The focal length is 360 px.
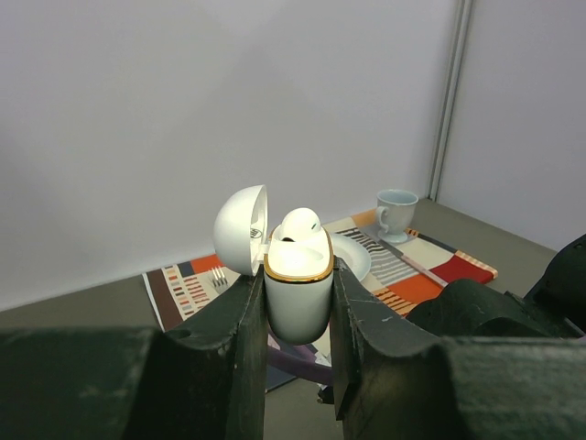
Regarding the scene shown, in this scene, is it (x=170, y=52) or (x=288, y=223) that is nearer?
(x=288, y=223)

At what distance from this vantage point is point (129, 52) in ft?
1.801

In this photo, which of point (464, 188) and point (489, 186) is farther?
point (464, 188)

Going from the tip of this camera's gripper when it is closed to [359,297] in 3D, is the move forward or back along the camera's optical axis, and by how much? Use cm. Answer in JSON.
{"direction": "back", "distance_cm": 4.9}

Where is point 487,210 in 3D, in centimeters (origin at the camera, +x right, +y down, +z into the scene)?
(49.7, -2.7, 93.1)

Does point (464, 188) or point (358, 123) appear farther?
point (464, 188)

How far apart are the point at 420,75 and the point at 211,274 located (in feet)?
2.271

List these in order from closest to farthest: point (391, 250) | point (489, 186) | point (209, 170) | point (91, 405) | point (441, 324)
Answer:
1. point (91, 405)
2. point (441, 324)
3. point (209, 170)
4. point (391, 250)
5. point (489, 186)

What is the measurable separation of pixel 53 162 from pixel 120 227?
0.487 ft

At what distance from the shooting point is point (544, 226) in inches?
32.24

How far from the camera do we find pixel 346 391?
8.2 centimetres

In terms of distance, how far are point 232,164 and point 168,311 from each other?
0.990ft

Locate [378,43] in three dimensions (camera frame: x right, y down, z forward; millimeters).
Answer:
(178, -390, 783)

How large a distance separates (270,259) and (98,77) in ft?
1.864

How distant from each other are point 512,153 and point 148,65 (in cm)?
80.5

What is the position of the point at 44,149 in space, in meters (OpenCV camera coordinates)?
(-0.385, -0.107, 0.538)

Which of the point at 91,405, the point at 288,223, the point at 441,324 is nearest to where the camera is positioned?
the point at 91,405

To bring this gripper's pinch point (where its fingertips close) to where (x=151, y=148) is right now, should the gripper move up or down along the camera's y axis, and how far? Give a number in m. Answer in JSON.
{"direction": "up", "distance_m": 0.145}

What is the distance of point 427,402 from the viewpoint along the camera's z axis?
39 millimetres

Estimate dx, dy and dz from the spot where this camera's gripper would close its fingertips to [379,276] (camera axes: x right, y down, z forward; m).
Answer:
(0.148, 0.082, 0.502)

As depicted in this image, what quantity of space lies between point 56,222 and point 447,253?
711 mm

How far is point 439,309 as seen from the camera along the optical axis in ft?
0.632

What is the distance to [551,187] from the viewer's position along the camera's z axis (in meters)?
0.789

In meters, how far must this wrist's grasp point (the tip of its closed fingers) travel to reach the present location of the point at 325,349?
0.376

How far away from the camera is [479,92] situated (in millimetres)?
881

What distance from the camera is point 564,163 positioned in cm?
75.7

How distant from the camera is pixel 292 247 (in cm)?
11.7
